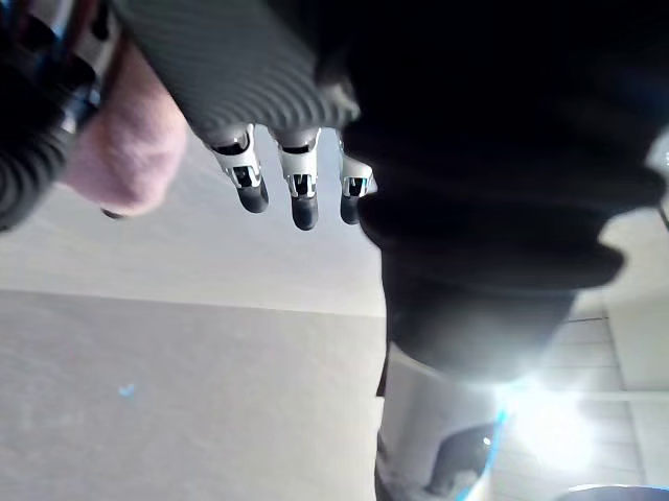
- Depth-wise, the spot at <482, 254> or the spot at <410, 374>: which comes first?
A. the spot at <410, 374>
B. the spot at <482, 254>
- B.
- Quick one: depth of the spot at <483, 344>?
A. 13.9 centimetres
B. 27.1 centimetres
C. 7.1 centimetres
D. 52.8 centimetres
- C.
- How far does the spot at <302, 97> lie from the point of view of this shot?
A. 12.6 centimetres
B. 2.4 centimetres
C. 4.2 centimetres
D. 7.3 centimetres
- D.
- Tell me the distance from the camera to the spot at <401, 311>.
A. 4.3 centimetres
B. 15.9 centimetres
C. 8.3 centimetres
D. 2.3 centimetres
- C.
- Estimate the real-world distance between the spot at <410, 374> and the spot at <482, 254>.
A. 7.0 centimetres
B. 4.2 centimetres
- B.
